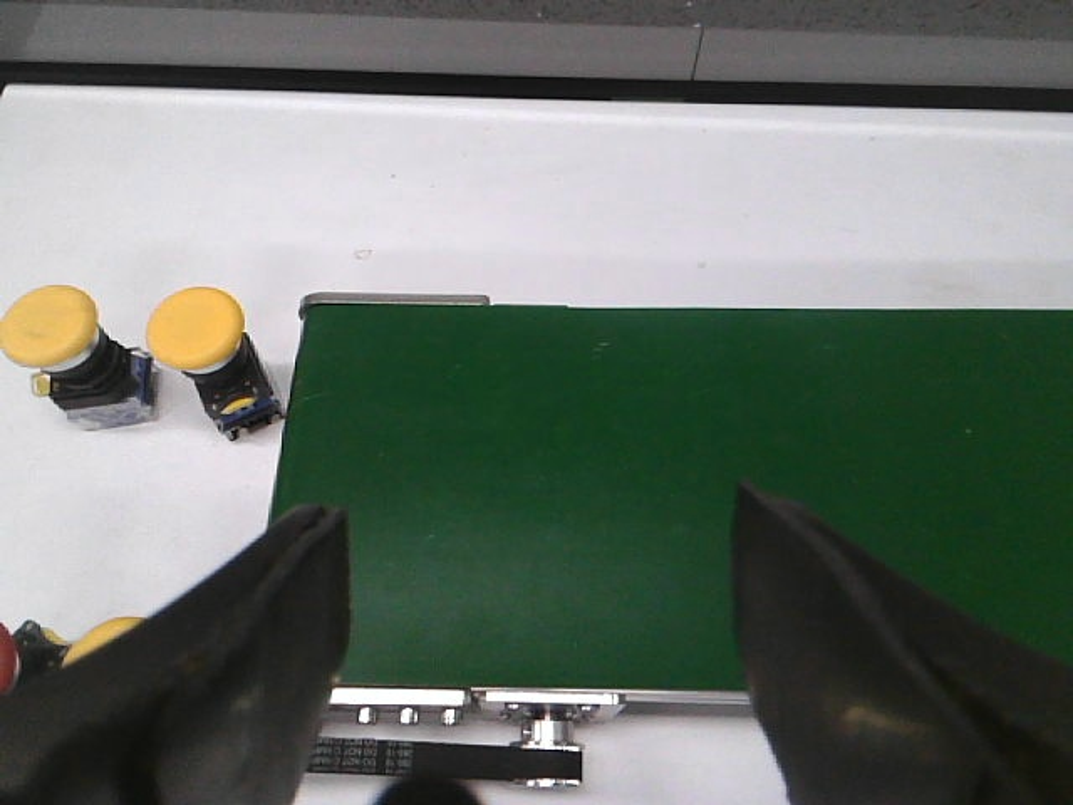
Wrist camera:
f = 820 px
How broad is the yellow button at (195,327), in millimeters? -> 36
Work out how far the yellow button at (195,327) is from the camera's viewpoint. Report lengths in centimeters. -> 32.9
